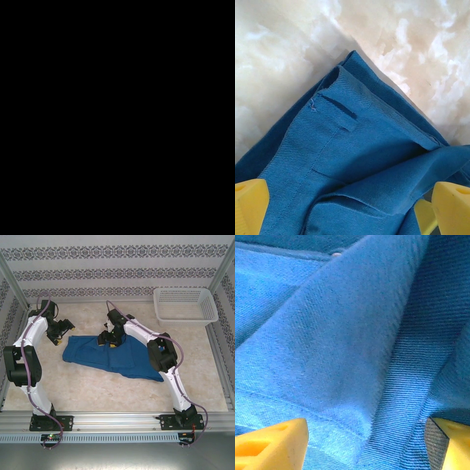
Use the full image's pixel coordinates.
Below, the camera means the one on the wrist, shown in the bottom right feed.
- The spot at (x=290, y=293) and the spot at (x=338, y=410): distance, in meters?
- They're about 0.075 meters apart.
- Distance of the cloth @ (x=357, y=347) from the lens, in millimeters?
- Depth: 97 millimeters.
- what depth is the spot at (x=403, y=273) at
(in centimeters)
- Depth: 7.8 centimeters.
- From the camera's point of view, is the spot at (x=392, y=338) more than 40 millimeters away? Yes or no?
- Yes
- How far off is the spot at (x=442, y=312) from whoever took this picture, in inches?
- Estimated at 3.0 inches.
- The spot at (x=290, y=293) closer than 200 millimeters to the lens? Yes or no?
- Yes
